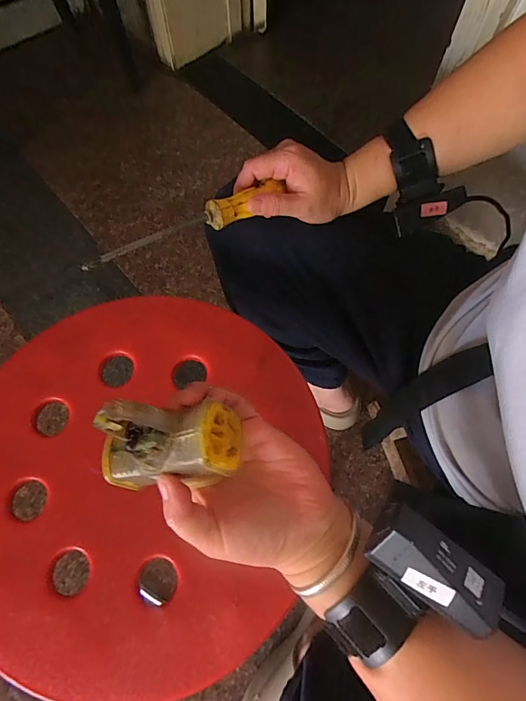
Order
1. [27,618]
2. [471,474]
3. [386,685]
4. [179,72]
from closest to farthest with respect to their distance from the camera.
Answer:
[386,685], [27,618], [471,474], [179,72]

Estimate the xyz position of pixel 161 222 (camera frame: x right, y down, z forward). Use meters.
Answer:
(-0.242, -0.306, 0.962)

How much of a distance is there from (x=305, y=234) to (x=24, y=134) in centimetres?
100.5

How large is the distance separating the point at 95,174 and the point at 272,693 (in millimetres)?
1130

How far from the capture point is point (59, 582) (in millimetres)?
293

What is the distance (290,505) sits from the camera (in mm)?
246

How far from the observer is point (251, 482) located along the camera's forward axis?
25.8cm

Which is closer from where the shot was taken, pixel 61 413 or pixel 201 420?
pixel 201 420

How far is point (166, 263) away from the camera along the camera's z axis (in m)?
0.91

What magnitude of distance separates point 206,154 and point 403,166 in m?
0.81

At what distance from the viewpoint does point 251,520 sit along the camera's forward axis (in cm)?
23.7

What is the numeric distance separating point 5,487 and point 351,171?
1.351 ft

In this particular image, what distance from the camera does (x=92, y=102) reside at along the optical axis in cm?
108.4

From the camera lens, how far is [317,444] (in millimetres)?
324

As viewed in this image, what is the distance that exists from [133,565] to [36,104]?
1208mm

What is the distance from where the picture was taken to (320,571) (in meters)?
0.23

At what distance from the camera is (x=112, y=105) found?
1.10 m

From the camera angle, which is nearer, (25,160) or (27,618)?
(27,618)

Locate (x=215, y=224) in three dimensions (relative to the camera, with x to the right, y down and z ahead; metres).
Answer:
(-0.043, -0.114, 0.366)

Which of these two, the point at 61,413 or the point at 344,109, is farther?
the point at 344,109

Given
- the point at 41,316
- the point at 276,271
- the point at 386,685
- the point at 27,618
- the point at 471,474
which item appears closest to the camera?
the point at 386,685

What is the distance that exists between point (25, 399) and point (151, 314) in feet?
0.42

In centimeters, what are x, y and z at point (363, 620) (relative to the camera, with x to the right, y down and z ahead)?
(5.5, 14.8, 22.0)
